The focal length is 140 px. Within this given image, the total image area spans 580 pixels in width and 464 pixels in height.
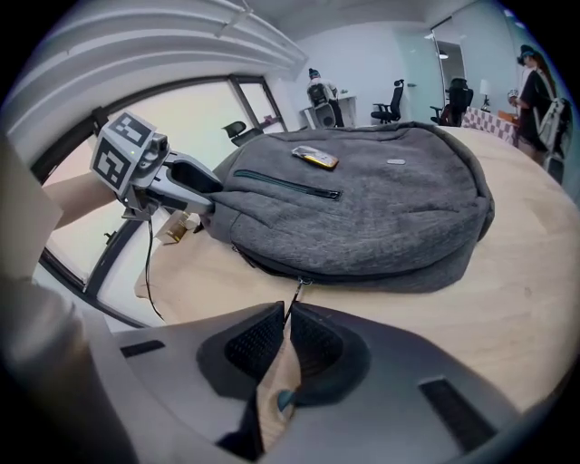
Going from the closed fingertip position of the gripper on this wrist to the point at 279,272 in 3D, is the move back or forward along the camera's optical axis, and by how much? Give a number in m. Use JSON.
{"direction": "forward", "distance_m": 0.044}

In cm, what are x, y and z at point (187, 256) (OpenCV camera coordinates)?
(-23.2, 5.0, 26.4)

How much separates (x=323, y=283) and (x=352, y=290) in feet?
0.091

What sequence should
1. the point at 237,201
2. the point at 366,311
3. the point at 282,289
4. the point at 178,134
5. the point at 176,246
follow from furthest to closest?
the point at 178,134, the point at 176,246, the point at 237,201, the point at 282,289, the point at 366,311

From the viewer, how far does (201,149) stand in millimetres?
1044

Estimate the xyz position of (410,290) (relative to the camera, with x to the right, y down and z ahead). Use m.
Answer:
(0.101, 0.047, 0.089)

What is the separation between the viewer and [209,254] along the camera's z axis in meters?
0.234

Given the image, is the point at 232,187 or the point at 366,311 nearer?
the point at 366,311

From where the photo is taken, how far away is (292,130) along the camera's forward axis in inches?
89.36

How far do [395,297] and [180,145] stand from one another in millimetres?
1539

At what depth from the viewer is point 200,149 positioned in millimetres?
1035

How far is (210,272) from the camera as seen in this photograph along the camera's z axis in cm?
20.0

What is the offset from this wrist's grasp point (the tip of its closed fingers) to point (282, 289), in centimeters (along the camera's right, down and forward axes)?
(-0.1, 0.4, 3.1)

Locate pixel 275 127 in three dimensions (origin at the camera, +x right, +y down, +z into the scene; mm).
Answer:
(-251, -1911, 2052)

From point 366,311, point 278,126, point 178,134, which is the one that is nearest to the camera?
point 366,311

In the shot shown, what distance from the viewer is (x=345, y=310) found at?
0.103 meters

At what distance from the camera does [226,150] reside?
1281mm

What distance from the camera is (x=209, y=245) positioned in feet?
0.831

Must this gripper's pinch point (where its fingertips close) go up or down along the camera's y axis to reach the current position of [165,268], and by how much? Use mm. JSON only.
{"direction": "down", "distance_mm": 36}

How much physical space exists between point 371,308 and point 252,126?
7.398 ft

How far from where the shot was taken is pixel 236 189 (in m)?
0.195

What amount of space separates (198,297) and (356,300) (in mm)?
211

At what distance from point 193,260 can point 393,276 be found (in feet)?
1.056

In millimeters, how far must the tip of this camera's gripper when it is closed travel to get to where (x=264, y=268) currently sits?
60

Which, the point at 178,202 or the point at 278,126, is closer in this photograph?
the point at 178,202

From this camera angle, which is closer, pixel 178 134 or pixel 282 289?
pixel 282 289

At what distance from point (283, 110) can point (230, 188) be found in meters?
2.841
